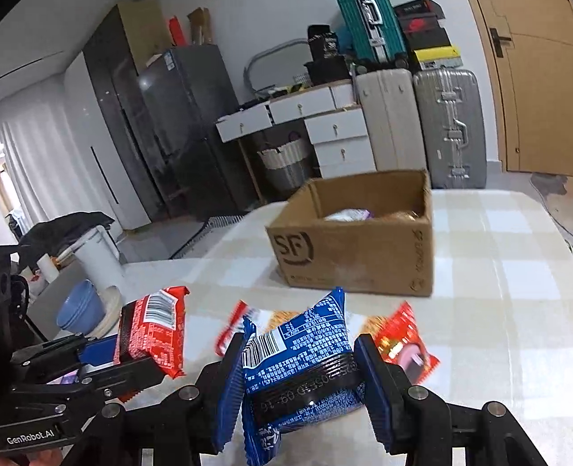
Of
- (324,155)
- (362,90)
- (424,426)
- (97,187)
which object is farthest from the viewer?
(97,187)

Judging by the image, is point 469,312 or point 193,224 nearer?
point 469,312

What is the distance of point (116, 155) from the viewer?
2504 millimetres

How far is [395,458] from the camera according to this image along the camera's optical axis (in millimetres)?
144

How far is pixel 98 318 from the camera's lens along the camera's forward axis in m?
0.61

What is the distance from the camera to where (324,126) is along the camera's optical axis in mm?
1526

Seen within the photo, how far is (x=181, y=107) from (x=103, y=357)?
2.07 m

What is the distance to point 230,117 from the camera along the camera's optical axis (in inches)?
67.03

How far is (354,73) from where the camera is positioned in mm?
1335

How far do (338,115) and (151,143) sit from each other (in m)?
1.69

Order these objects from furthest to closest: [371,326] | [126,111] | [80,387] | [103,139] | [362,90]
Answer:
[103,139] > [126,111] > [362,90] > [371,326] > [80,387]

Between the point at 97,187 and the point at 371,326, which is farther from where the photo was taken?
the point at 97,187

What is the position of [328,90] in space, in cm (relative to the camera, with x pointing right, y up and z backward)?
(22.4, 82.9, -141.2)

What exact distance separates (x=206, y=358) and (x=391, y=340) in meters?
0.24

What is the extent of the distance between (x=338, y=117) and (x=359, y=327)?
145.8 cm

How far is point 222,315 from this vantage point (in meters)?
0.38

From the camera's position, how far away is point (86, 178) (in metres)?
2.75

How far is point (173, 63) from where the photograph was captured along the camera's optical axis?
1.61 meters

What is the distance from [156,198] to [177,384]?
2664 millimetres

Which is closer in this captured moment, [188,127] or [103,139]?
[188,127]

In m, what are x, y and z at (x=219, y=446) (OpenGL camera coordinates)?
(-0.020, -0.057, -0.056)

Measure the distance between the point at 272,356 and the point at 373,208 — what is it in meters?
0.36

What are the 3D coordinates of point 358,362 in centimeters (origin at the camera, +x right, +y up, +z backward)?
(2.8, -5.1, -9.7)
